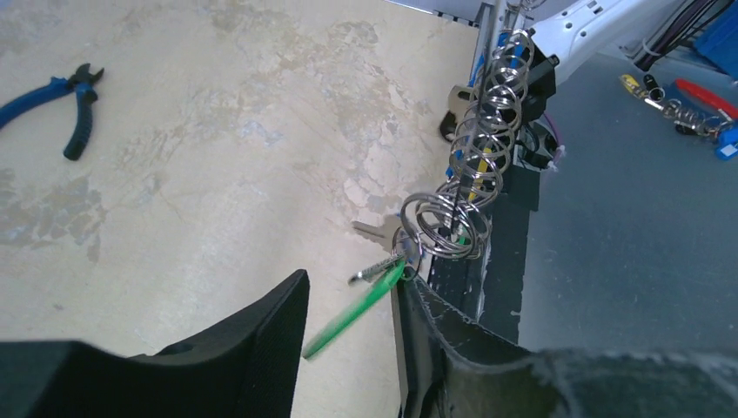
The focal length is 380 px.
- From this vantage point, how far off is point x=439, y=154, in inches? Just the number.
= 21.1
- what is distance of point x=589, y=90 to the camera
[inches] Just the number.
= 24.7
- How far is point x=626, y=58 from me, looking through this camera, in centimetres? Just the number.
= 67.3
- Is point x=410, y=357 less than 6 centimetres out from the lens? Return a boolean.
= false
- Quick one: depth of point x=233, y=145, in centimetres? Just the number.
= 50.1
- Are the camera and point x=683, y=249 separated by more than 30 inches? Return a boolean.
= false
